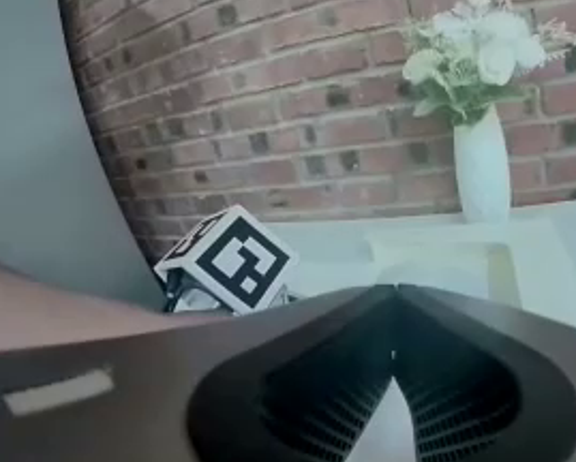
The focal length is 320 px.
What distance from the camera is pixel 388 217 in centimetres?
56.2

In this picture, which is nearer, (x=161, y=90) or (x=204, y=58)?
(x=204, y=58)

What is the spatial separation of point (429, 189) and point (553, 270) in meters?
0.27

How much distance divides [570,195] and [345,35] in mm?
451

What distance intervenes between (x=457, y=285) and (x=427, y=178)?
20.6 cm

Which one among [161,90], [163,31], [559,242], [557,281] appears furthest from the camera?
[161,90]

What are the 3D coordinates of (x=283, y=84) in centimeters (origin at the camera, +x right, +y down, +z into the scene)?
(-1.7, -23.8, 51.2)

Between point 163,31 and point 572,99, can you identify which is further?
point 163,31

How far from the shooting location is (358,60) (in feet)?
1.41

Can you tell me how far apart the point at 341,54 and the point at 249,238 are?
13.34 inches

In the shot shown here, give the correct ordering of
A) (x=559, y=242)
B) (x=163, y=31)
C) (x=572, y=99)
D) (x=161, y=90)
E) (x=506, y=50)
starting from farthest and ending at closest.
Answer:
(x=161, y=90) > (x=163, y=31) > (x=572, y=99) > (x=559, y=242) > (x=506, y=50)

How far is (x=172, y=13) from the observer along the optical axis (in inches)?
21.28

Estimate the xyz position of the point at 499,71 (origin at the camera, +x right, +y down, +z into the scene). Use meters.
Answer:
(0.188, -0.140, 0.224)

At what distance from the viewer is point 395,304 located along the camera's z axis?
104mm

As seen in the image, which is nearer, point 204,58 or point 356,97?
point 356,97

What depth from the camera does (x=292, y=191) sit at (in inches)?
24.69

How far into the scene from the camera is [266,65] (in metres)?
0.51

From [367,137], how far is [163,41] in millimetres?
446

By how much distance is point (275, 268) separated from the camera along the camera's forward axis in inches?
9.97

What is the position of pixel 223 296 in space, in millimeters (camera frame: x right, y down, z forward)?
(-43, 44, 232)

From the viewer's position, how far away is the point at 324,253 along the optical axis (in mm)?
540

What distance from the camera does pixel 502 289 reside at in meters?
0.30

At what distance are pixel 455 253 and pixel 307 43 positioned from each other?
38.2 centimetres
